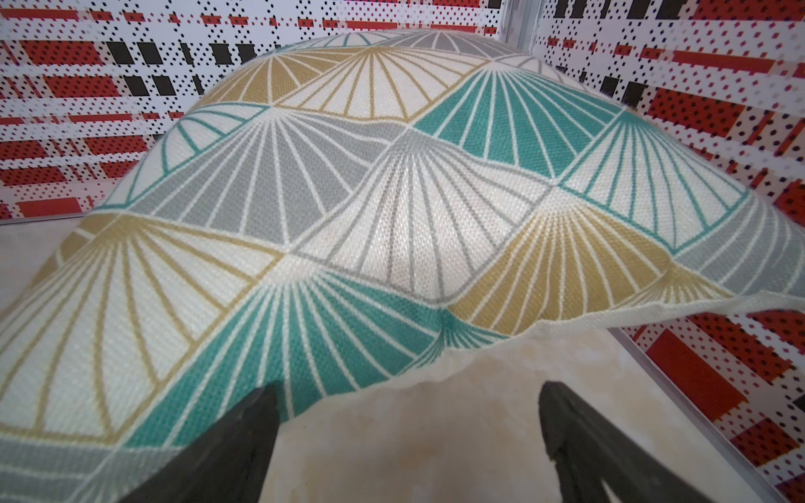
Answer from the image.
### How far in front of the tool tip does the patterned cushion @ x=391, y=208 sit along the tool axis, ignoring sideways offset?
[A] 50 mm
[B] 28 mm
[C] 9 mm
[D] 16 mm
A

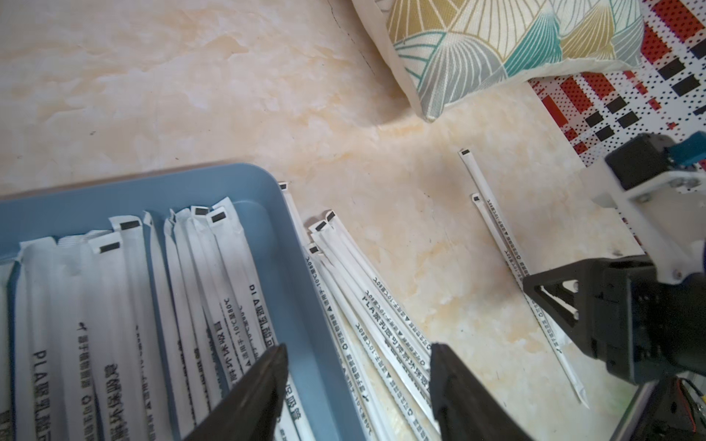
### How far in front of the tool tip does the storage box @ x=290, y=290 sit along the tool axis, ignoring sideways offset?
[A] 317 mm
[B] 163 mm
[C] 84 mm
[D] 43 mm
C

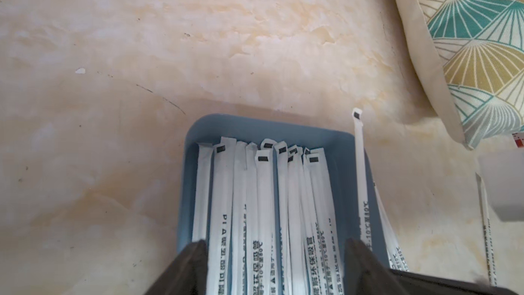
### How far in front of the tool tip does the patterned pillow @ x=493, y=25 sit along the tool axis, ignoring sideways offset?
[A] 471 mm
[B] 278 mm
B

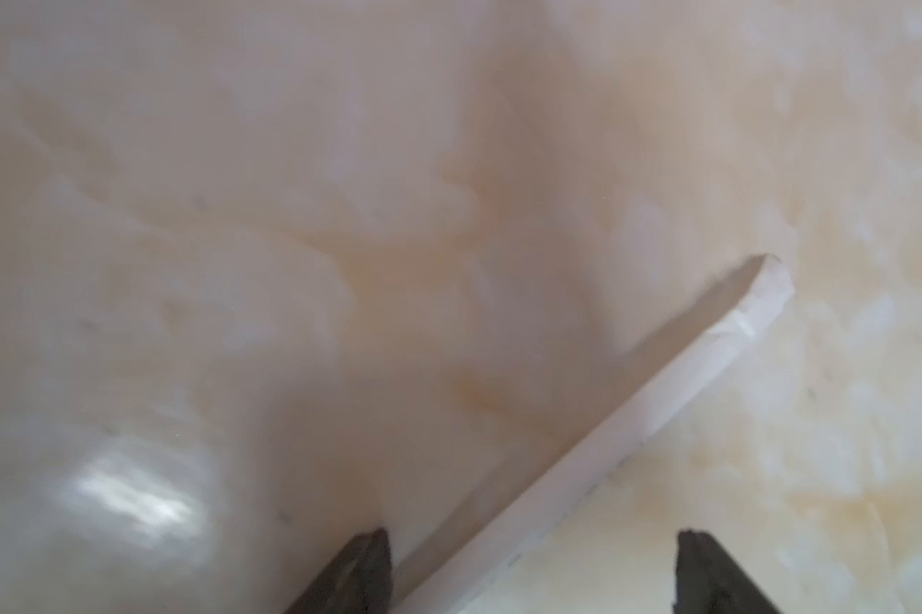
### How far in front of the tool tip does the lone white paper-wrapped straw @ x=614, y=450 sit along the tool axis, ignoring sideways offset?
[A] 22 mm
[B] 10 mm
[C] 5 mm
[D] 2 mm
A

